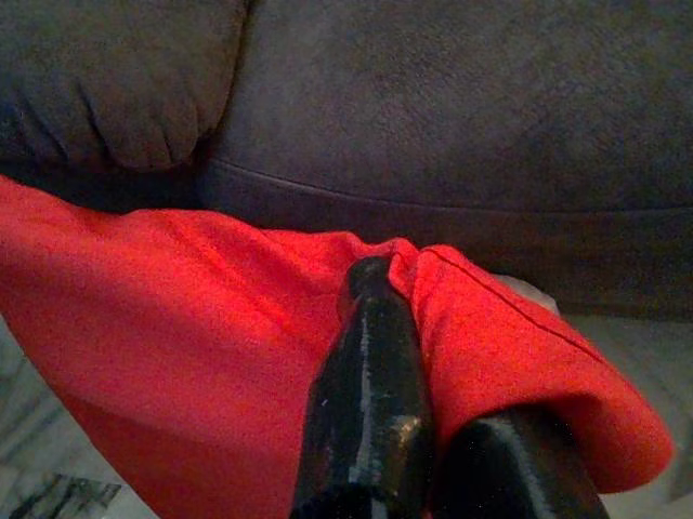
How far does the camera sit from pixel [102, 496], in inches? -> 25.6 inches
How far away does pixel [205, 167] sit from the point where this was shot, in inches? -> 12.3 inches
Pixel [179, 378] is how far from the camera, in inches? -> 4.7 inches
